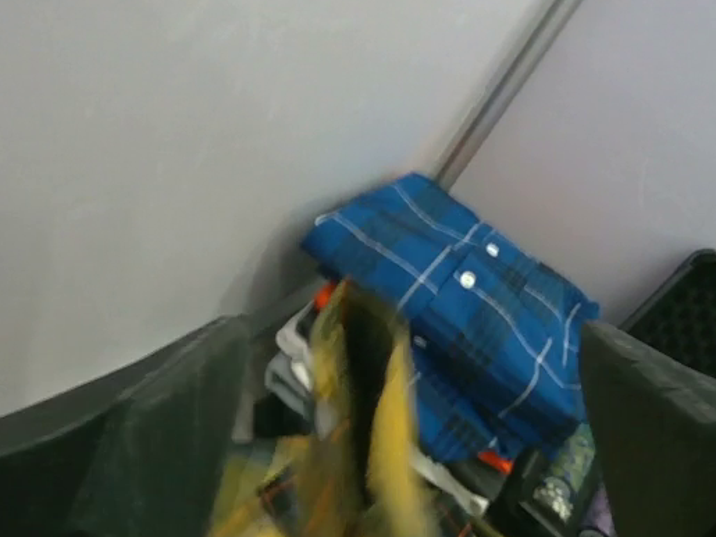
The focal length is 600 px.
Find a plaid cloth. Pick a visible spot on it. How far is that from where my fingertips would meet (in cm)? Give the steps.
Where the fingertips would meet: at (409, 328), depth ≈ 14.9 cm
Plaid cloth: at (495, 310), depth ≈ 50.9 cm
Forward = object depth − fingertip depth = 50.9 − 14.9 = 36.0 cm
Right of the fingertips ≈ 6.7 cm
Down from the fingertips ≈ 2.9 cm
Total distance = √(forward² + right² + down²) = √(36.0² + 6.7² + 2.9²) = 36.7 cm
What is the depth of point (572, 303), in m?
0.592
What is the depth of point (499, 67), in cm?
66.9
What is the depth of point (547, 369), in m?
0.506
